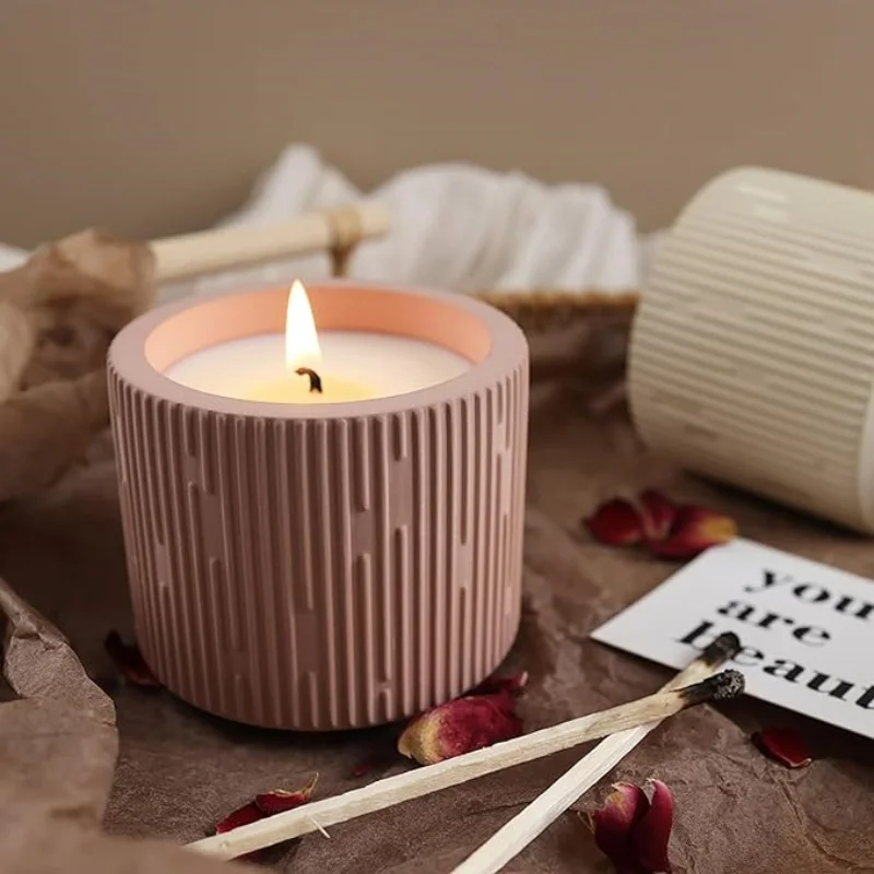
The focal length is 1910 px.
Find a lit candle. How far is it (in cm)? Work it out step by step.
Pixel: (316, 364)
Opposite edges: (167, 370), (469, 362)
Span in pixels = √((469 − 167)² + (370 − 362)²) = 302 px
Actual span ≈ 6.2 cm
Depth = focal length × actual span ÷ span in pixels = 1910 × 6.2 ÷ 302 = 39.2 cm
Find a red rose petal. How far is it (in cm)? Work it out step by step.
Pixel: (460, 728)
Opposite edges: (398, 746), (515, 710)
Span in pixels = √((515 − 398)² + (746 − 710)²) = 122 px
Actual span ≈ 2.4 cm
Depth = focal length × actual span ÷ span in pixels = 1910 × 2.4 ÷ 122 = 37.6 cm
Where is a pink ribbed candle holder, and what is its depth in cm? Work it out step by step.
Pixel: (322, 515)
Opposite edges: (231, 718), (424, 292)
Span in pixels = √((424 − 231)² + (718 − 292)²) = 468 px
Actual span ≈ 9.0 cm
Depth = focal length × actual span ÷ span in pixels = 1910 × 9.0 ÷ 468 = 36.7 cm
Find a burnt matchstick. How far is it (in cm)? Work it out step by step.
Pixel: (468, 767)
Opposite edges: (188, 846), (739, 680)
Span in pixels = √((739 − 188)² + (846 − 680)²) = 575 px
Actual span ≈ 10.3 cm
Depth = focal length × actual span ÷ span in pixels = 1910 × 10.3 ÷ 575 = 34.2 cm
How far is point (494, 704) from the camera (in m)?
0.383
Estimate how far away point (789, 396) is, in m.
0.443
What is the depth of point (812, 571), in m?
0.435
